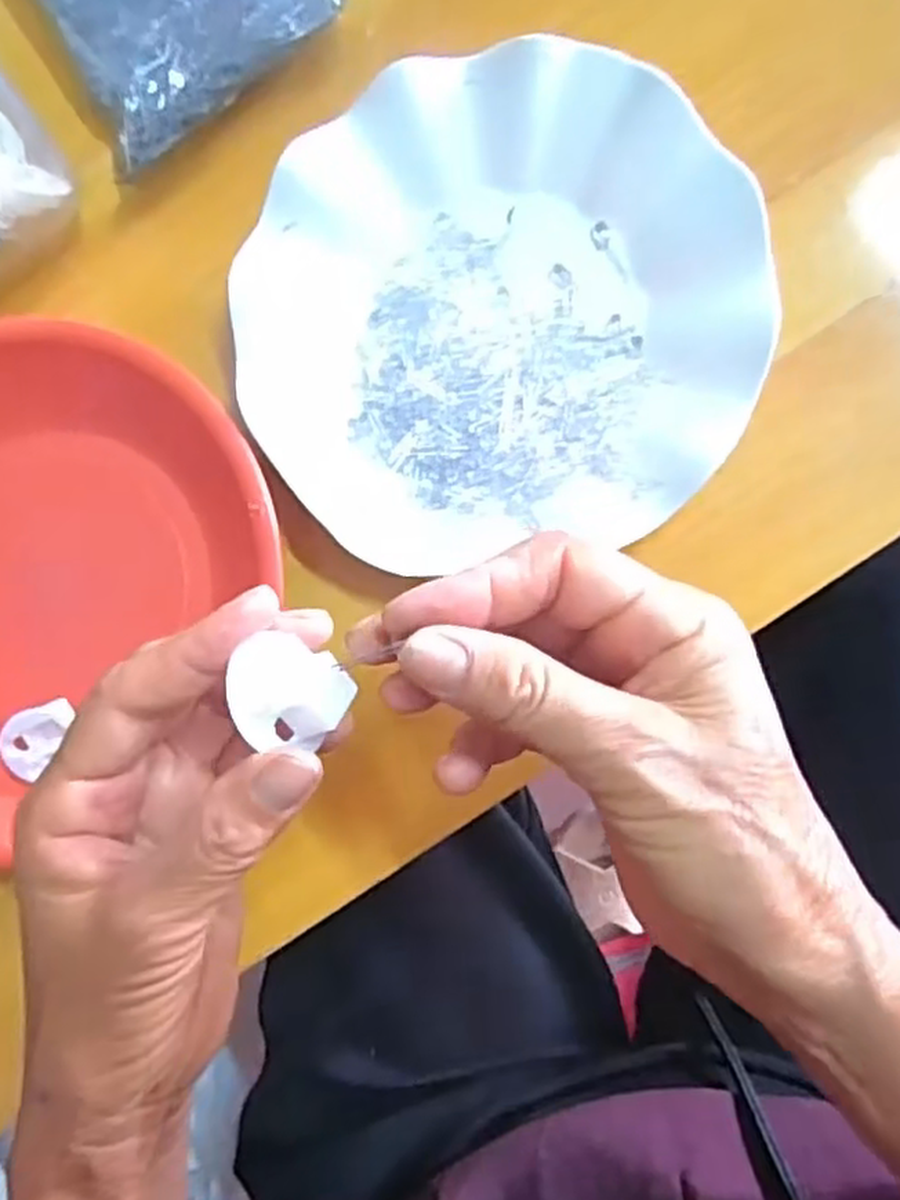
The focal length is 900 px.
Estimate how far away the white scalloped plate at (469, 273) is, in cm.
32.0
